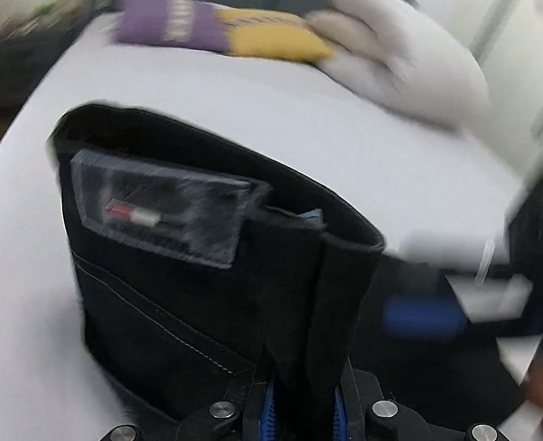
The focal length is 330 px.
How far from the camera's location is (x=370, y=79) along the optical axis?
113.0cm

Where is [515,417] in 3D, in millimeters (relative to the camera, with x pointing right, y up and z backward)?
(310, -245, -274)

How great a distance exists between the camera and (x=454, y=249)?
1.904 ft

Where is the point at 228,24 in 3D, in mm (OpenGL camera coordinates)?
(-199, 824, -1190)

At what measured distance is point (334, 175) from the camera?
65.1cm

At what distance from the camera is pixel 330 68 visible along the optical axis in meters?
1.218

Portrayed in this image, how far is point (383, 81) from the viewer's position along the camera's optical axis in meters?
1.114

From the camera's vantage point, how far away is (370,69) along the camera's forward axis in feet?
3.700

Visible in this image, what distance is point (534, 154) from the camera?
1.796m

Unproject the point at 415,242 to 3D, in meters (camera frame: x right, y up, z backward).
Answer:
(0.259, -0.036, -0.552)

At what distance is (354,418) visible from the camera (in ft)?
0.231

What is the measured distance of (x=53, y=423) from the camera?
0.690 ft
